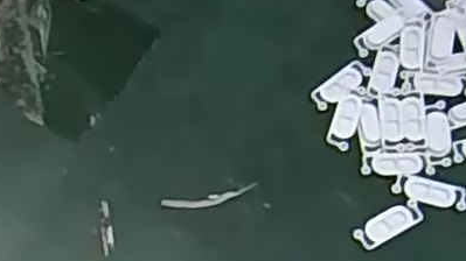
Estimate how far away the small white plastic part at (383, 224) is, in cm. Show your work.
Opposite edges: (357, 243), (417, 207)
Physical span ≈ 2.3 cm
Apparent span = √((417 - 357)² + (243 - 207)²) = 70 px
Focal length ≈ 780 px
Distance from the camera = focal length · physical span / apparent span = 780 · 2.3 / 70 = 25.6 cm
